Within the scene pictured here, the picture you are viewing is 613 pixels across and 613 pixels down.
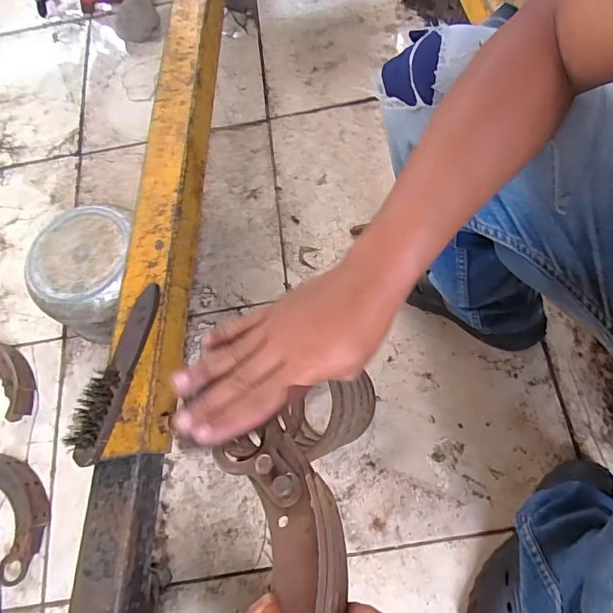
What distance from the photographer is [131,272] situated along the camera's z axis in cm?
66.5

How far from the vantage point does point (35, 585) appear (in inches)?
28.22

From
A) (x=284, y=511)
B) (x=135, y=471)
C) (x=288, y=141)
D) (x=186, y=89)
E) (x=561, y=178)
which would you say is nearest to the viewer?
(x=284, y=511)

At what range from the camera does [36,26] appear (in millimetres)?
1082

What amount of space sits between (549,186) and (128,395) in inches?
21.24

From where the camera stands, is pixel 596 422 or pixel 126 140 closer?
pixel 596 422

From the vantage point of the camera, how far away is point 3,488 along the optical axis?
75.5 cm

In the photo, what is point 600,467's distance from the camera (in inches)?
23.03

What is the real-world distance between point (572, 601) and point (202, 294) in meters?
0.67

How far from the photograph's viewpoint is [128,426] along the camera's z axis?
59.3 centimetres

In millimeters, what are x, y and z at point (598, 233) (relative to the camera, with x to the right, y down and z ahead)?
(239, -60, 334)

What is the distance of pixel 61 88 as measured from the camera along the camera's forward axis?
39.85 inches

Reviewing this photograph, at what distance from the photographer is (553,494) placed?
0.52m

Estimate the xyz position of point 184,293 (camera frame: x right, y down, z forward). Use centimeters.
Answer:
(-17.6, -2.2, 69.6)

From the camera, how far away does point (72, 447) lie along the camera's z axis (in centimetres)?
56.3

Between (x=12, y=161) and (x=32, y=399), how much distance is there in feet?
1.66

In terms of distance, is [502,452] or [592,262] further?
[502,452]

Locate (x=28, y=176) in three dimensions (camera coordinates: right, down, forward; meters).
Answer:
(-0.550, -0.267, 0.964)

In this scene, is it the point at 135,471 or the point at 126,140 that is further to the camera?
the point at 126,140

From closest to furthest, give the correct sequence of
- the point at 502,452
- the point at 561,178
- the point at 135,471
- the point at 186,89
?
the point at 561,178
the point at 135,471
the point at 502,452
the point at 186,89

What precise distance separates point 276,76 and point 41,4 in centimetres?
41.6

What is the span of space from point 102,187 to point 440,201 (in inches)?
32.27

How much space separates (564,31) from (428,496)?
599mm
